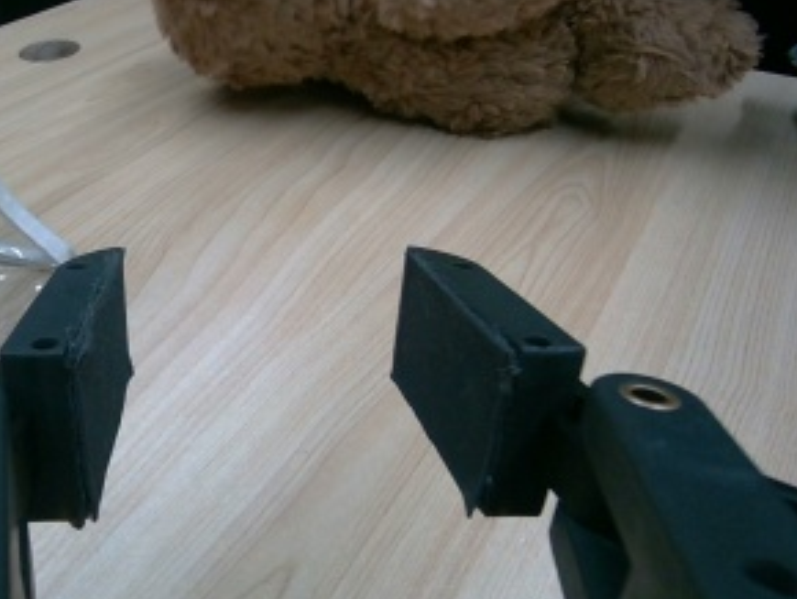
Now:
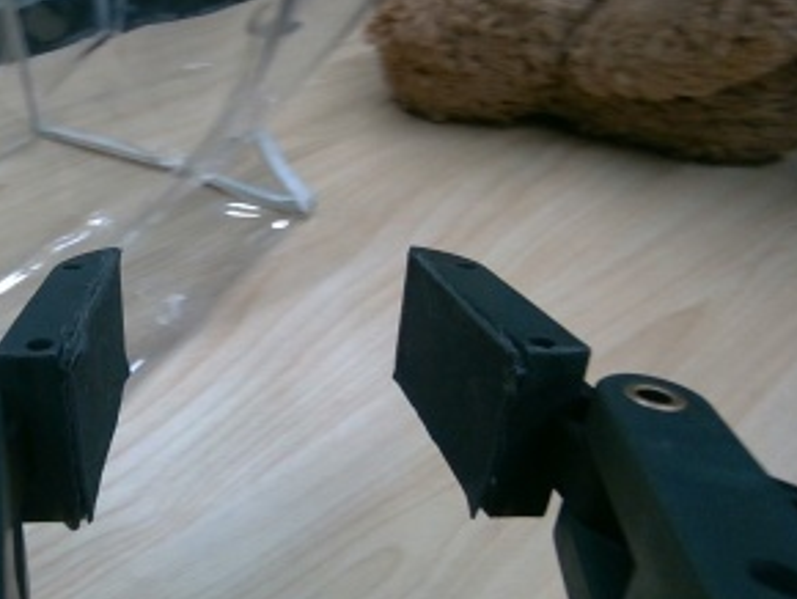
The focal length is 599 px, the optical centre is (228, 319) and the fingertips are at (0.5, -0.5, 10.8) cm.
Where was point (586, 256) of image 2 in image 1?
[375, 265]
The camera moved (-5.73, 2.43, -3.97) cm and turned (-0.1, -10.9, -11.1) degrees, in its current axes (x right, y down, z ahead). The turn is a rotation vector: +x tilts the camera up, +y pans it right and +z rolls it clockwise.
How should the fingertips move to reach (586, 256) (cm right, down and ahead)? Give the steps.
Match in image 1: (375, 265)
Lens distortion: small
Without the rotation = (375, 265) rotated by (0.1, 10.9, 11.1) degrees = (511, 303)
Shift in x = 511 - 586 = -75 px
Pixels from centre = 511 - 228 = 283 px
Depth = (focal length * move right - pixels from centre * move ahead) / shift = (599 * (-5.73) - 283 * (-3.97)) / (-75) = (-3432.27 - (-1123.51)) / (-75) = -2308.76 / (-75) = 30.8 cm
Right of the camera: about 18.6 cm
Down from the camera: about -3.2 cm
From the fingertips = (right, down, depth) - fingertips = (18.6, -3.2, 30.8) - (0.5, -0.5, 10.8) = (18.1, -2.7, 20.0) cm
Would the fingertips close on that exact spot? no
